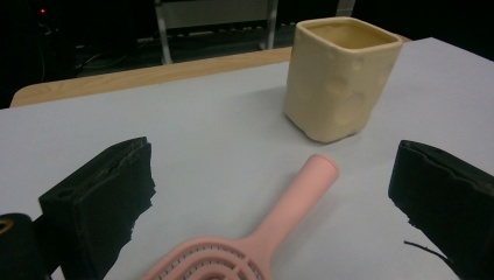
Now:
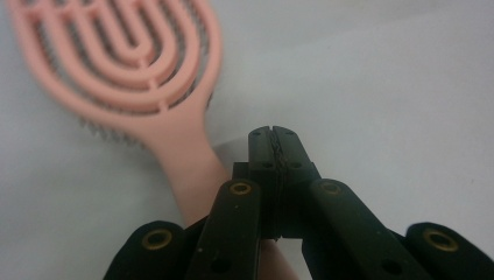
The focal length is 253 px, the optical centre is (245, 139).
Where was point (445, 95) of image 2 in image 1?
hidden
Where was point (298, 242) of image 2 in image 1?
out of view
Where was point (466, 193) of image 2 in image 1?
out of view
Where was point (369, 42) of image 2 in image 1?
[366, 180]
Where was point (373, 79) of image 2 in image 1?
[373, 208]
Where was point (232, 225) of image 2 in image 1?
on the gripper
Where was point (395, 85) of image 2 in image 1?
[389, 211]
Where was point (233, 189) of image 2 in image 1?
on the gripper
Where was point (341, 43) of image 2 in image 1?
[347, 183]
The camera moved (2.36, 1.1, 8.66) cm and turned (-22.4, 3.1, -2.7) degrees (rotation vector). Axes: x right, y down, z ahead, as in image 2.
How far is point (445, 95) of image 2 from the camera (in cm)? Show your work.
Same point in image 1: hidden, so can't triangulate
Depth by eye ≈ 15.6 cm
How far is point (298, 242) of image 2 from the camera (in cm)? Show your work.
Same point in image 1: out of view, so can't triangulate
Depth by eye ≈ 9.6 cm
